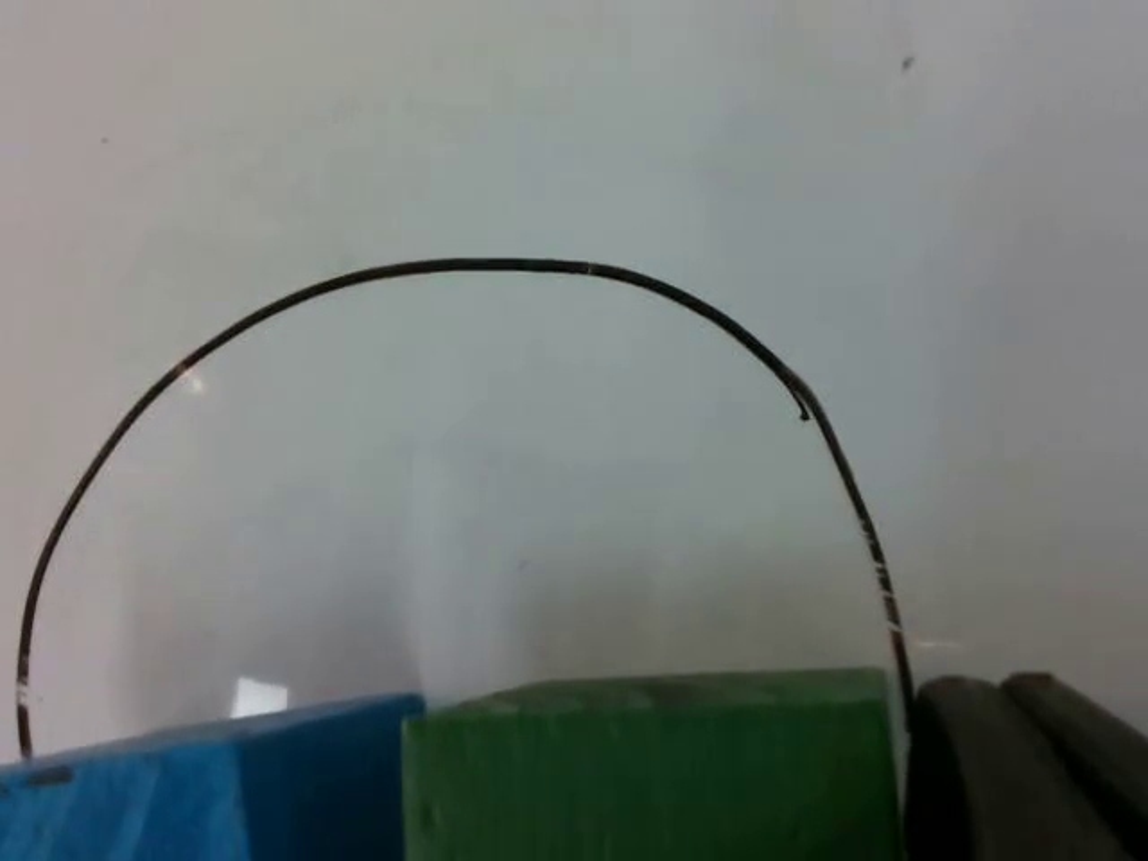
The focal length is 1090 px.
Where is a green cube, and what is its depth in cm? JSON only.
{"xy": [747, 763], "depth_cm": 10.0}
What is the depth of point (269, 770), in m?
0.125
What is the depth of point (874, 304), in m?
0.157
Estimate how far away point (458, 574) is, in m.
0.169
